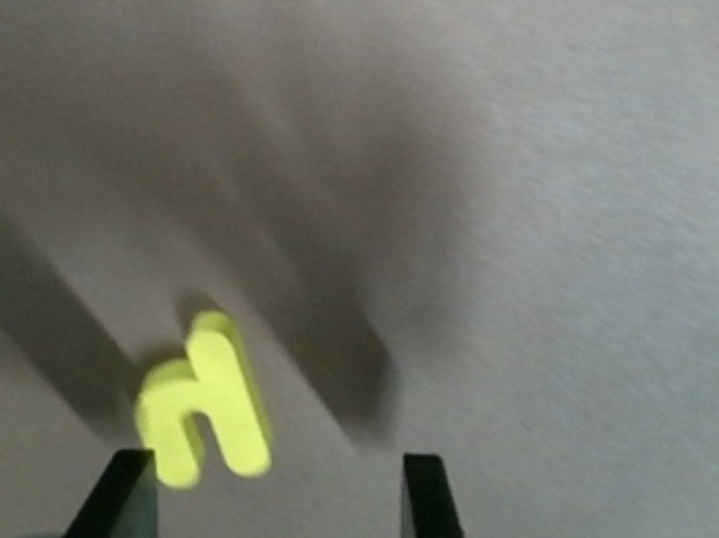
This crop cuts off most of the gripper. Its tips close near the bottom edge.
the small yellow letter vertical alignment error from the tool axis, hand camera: Up by 2.9 cm
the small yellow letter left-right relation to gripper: Left
